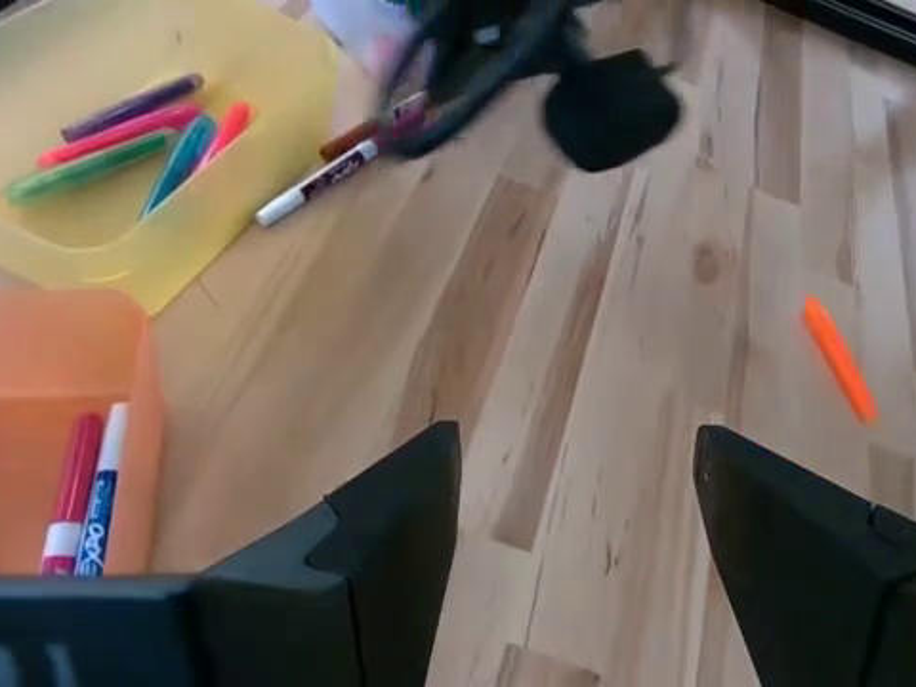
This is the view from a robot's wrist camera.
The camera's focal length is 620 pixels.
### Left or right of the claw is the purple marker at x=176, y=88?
Left

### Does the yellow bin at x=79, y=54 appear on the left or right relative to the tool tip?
Left

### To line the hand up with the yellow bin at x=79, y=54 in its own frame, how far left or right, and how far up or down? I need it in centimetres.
Left 25.6 centimetres / up 9.3 centimetres

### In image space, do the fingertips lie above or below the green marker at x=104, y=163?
Below

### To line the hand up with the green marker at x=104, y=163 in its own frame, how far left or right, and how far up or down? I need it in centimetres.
Left 24.1 centimetres / up 3.8 centimetres

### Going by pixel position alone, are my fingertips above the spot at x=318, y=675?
Yes

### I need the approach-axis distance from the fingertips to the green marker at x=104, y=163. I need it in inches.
9.6 inches

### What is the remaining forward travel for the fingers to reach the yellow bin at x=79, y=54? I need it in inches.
10.4 inches

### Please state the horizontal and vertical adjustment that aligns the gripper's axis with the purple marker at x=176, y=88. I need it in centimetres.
Left 22.3 centimetres / up 7.7 centimetres

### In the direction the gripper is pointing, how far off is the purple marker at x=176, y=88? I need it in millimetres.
296 millimetres

